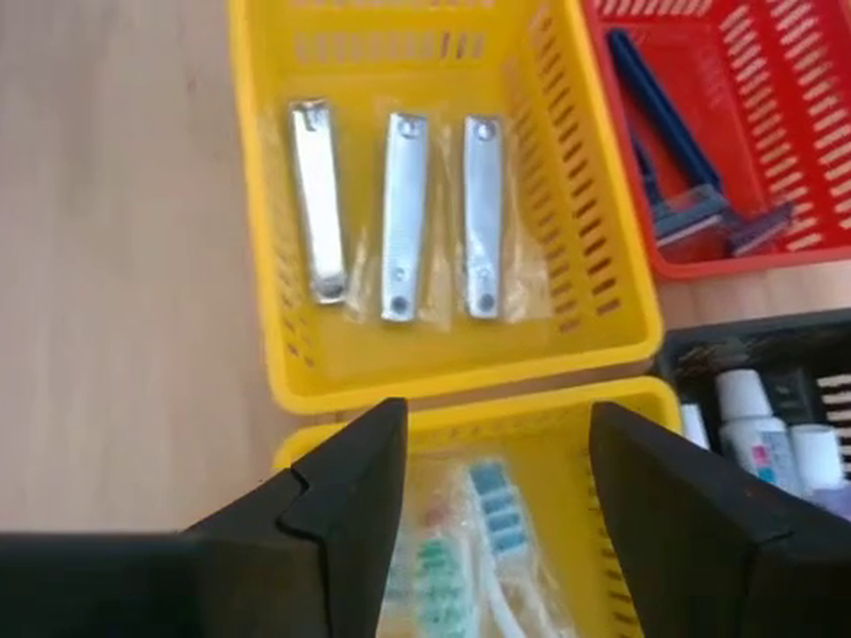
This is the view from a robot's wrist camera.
1. After a top-bottom mirror of this image, would the ribbed white cap at [818, 452] sit in the left or right half?
Right
2. Suppose the ribbed white cap at [818, 452] gets nudged to the right in the picture; would it end up more centred?
No
